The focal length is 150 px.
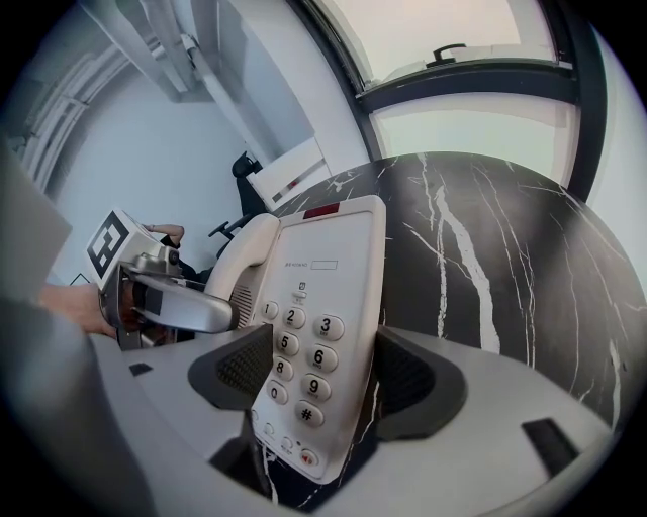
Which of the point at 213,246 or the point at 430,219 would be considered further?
the point at 213,246

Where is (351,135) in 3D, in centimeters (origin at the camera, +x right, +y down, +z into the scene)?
(14.1, -63.4, 67.4)

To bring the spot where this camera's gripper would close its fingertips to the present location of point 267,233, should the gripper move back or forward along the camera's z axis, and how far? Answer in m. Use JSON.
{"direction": "forward", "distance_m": 0.021}

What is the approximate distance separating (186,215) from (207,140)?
0.77 metres

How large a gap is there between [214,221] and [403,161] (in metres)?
1.74

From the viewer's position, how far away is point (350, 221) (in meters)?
0.11

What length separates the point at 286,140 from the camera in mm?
928

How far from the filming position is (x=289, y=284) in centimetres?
10.9

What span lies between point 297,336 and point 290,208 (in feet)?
1.27

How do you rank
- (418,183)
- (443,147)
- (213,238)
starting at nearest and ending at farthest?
(418,183) → (443,147) → (213,238)

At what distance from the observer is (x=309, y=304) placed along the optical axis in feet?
0.32

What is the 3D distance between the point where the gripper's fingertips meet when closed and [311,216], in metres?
0.09

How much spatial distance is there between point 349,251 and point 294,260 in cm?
4.2

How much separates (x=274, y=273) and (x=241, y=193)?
161.4 centimetres

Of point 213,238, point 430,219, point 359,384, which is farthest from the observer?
point 213,238

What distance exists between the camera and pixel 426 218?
0.557 ft

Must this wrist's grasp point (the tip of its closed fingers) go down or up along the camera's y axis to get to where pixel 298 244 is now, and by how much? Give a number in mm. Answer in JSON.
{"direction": "up", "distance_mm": 62}

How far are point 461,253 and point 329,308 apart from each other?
13.8cm

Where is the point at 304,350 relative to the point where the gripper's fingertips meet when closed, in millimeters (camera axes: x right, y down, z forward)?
(-5, 6, -20)

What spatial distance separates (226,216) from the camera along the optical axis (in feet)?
4.72

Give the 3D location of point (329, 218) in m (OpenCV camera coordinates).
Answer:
(0.004, -0.030, 0.118)

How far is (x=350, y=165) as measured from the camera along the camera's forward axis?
73.3cm

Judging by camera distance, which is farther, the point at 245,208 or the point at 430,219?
the point at 245,208

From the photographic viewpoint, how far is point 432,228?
0.511ft

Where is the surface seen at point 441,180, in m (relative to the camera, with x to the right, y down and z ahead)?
(0.194, -0.127, 0.202)

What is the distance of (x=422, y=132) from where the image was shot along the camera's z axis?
500 millimetres
